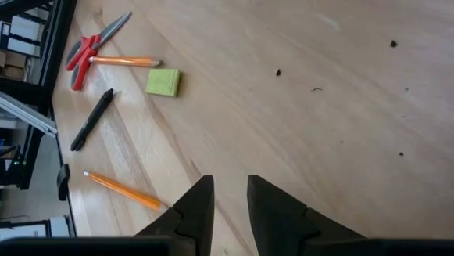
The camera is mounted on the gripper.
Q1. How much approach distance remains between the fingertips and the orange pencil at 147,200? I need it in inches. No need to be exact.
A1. Approx. 3 inches

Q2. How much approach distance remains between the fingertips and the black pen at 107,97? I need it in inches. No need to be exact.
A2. Approx. 7 inches

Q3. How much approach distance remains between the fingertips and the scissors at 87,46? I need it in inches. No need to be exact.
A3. Approx. 11 inches

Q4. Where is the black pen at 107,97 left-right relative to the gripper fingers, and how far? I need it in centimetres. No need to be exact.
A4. 12 centimetres left

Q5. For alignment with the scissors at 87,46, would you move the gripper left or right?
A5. Left

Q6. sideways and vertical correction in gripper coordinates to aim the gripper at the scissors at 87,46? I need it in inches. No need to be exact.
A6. 7 inches left; 2 inches up

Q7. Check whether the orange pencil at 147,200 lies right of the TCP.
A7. No

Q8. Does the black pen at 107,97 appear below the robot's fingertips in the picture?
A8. No

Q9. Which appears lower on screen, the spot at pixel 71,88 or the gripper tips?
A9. The gripper tips

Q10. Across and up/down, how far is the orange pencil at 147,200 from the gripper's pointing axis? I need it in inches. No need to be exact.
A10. 2 inches left; 2 inches down

